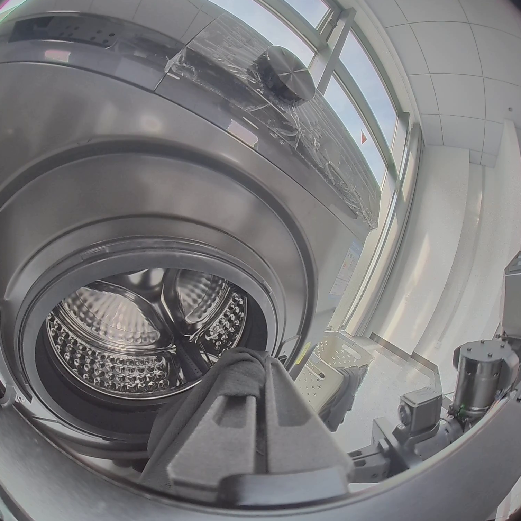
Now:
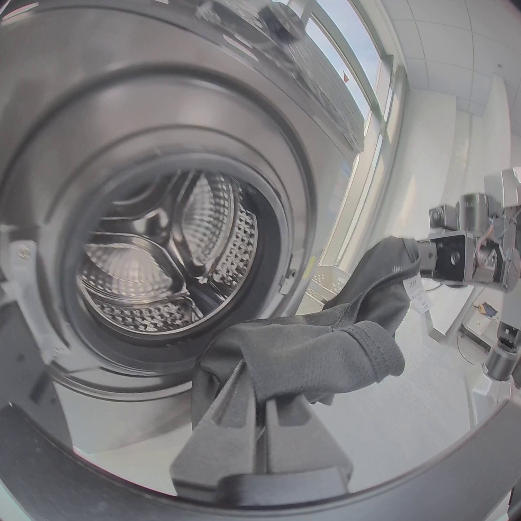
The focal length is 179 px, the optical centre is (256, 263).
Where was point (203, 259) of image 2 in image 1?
[195, 319]
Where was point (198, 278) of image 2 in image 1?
[188, 336]
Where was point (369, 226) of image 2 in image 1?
[381, 286]
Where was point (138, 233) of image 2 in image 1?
[129, 285]
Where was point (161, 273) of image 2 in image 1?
[149, 325]
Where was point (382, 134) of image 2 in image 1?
[397, 192]
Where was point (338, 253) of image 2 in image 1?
[346, 312]
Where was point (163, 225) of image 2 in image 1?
[154, 283]
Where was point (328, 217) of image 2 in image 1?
[329, 301]
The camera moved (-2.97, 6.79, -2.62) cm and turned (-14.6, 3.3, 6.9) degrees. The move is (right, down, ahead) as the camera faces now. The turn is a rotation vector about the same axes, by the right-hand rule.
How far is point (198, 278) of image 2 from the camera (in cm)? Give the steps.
Same point in image 1: (188, 336)
Lens distortion: too large to triangulate
Depth: about 58.0 cm
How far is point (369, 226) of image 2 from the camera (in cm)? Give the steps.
Same point in image 1: (381, 286)
Lens distortion: too large to triangulate
Depth: about 192.0 cm
